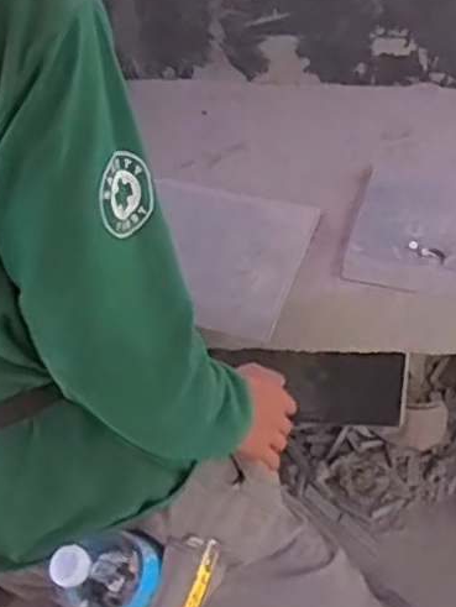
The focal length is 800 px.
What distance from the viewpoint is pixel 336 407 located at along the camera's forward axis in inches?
62.42

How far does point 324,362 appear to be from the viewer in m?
1.55

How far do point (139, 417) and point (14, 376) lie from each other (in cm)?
10.3

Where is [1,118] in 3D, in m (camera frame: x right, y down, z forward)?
(-0.145, -0.119, 0.519)

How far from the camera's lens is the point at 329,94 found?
1.20 meters

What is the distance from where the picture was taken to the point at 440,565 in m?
1.48

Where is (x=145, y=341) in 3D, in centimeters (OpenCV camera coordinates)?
(-6.2, 2.8, 62.9)

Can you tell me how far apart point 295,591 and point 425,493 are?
560 millimetres

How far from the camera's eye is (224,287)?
101.5cm

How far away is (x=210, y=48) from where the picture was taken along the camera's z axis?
1.21 m

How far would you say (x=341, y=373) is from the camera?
1.57 m

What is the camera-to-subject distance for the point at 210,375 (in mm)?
725

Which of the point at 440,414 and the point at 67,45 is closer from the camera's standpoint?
the point at 67,45

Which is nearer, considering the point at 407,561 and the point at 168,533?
the point at 168,533

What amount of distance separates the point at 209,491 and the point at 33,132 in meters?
0.47

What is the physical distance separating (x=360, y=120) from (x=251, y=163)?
0.18 meters

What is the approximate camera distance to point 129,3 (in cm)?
115.1

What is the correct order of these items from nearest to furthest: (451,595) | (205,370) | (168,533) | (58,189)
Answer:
1. (58,189)
2. (205,370)
3. (168,533)
4. (451,595)

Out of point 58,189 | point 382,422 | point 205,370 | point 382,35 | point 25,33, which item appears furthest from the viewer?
point 382,422

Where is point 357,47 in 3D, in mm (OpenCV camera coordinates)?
(191, -378, 1146)

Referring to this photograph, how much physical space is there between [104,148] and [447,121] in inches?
29.47

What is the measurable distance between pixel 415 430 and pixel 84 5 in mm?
1227

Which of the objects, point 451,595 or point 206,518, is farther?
point 451,595
